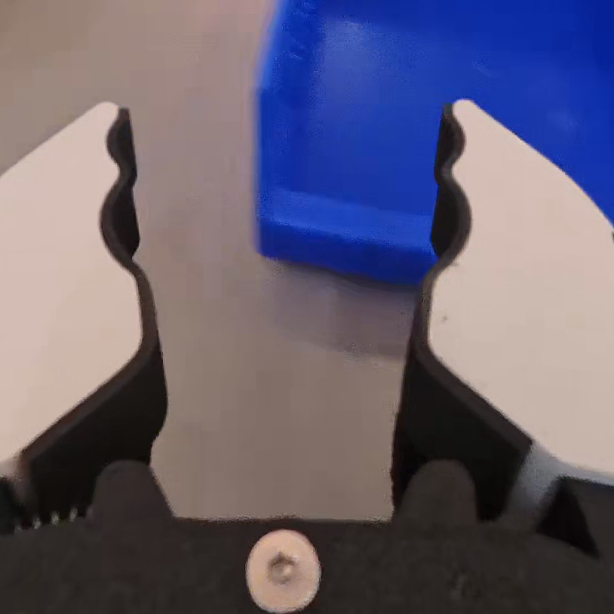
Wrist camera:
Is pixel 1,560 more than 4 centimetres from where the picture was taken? yes
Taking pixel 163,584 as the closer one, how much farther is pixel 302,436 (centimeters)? 18 centimetres
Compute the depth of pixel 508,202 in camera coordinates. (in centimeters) 9 centimetres
